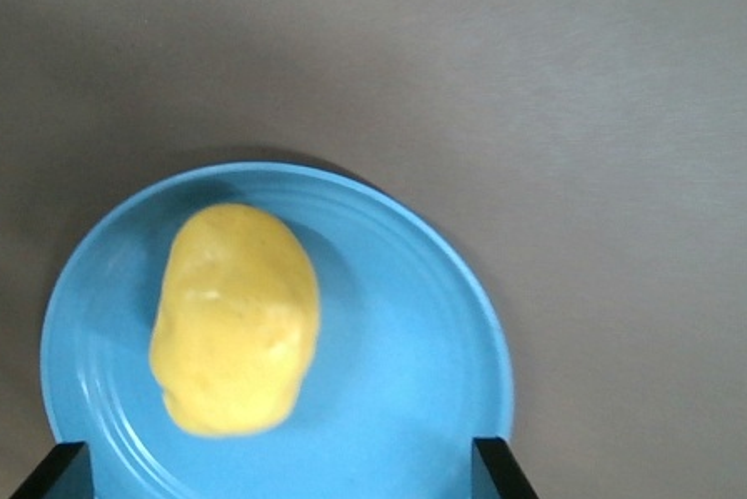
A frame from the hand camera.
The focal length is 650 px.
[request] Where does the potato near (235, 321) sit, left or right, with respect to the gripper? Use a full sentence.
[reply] In the photo, the potato near (235, 321) is found to the left of the gripper.
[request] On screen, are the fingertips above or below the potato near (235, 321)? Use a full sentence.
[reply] The fingertips appear below the potato near (235, 321) in the image.
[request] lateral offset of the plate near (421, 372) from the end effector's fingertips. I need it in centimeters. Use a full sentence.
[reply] Compared with the fingertips, the plate near (421, 372) sits off to the side by 5.2 centimeters to the right.
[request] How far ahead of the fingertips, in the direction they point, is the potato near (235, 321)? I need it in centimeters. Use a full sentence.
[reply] Projected onto the approach axis, the distance from the fingertips to the potato near (235, 321) comes to 6.6 centimeters.
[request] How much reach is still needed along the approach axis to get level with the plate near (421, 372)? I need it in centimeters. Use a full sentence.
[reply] Along the tool axis, the plate near (421, 372) sits beyond the tool tip by 10.8 centimeters.
